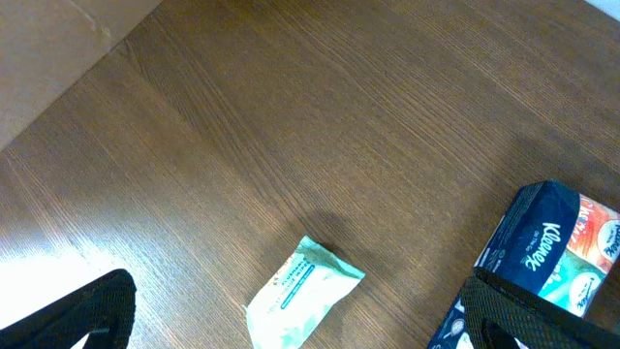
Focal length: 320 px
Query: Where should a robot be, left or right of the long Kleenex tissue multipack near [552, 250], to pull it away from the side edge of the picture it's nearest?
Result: Left
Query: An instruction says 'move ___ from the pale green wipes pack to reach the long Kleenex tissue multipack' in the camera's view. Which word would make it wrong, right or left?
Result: Left
